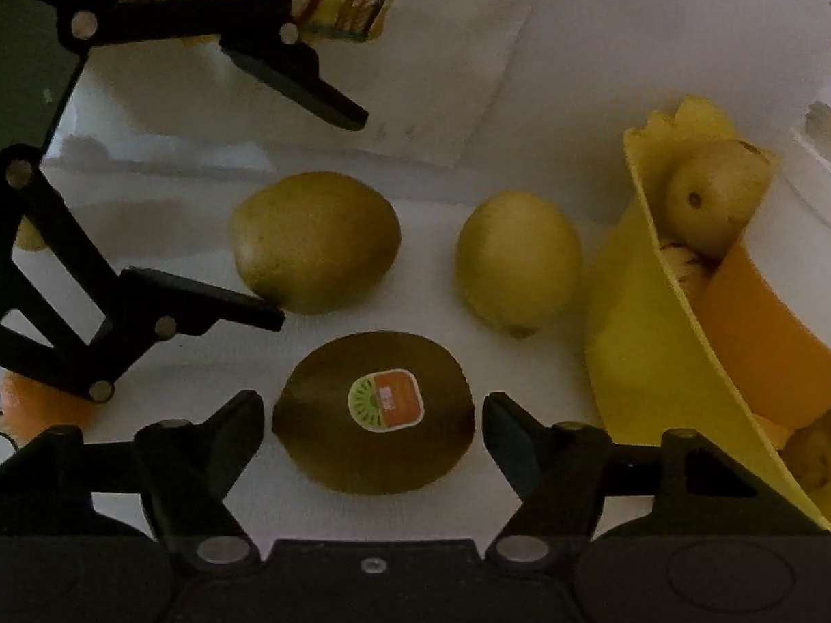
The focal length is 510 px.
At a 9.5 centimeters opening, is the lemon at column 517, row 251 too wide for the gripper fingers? No.
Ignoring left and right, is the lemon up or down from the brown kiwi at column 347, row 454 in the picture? Up.
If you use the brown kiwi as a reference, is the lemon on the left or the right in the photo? Right.
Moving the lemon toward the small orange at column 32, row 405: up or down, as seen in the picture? Down.
